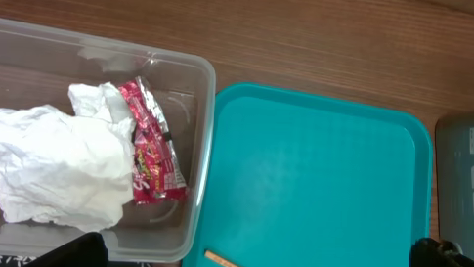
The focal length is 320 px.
> please estimate depth for the napkin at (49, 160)
Measure in inches.
12.9 inches
> Sideways distance, fingertips to the red wrapper, in inches?
4.7 inches to the left
> Moving forward 4.9 inches along where it's aimed, does the hand stay short of the red wrapper?
yep
> Do we move right or left to line up with the napkin?
left
